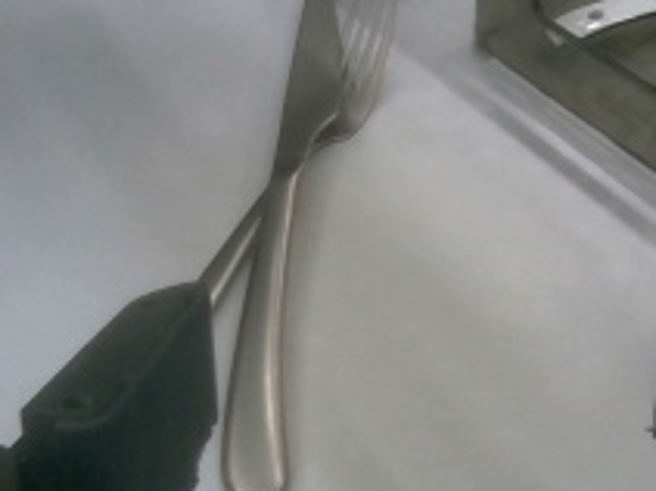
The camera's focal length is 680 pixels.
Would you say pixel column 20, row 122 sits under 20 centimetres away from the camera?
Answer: No.
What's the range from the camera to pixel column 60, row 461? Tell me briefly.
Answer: Close to 6.6 centimetres.
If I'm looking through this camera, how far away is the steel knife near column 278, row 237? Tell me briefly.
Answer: 22.7 centimetres, roughly.
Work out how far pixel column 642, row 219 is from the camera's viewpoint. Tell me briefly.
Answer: Approximately 22.3 centimetres.
